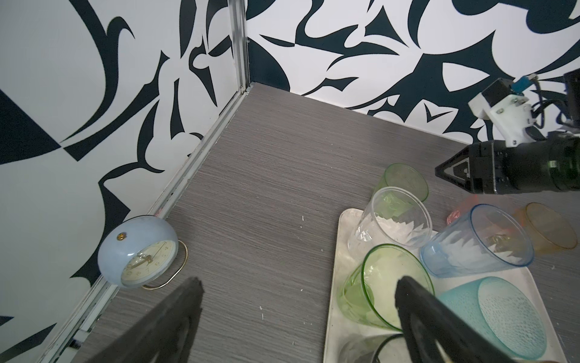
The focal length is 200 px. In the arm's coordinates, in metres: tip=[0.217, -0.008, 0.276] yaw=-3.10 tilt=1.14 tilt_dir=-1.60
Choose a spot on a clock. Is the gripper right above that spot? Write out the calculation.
Clock: pixel (137, 251)
Going straight down, the gripper lands at: (271, 327)
Gap right in the picture ≈ -0.176 m
Gap up in the picture ≈ 0.068 m
Picture right, in the arm's axes = (cos(yaw), sin(yaw)) = (cos(-3.10), sin(-3.10)) = (-0.999, -0.042)
Picture up, in the arm's axes = (-sin(yaw), cos(yaw)) = (0.042, -0.999)
Move = gap right · picture right + gap up · picture up = -0.176 · (-0.999, -0.042) + 0.068 · (0.042, -0.999) = (0.179, -0.061) m
New position = tip + move = (0.217, -0.008) + (0.179, -0.061) = (0.396, -0.069) m
Distance to move = √(0.179² + (-0.061)²) = 0.189 m
Lined up (within 0.02 m)? 0.189 ≥ 0.02, so no
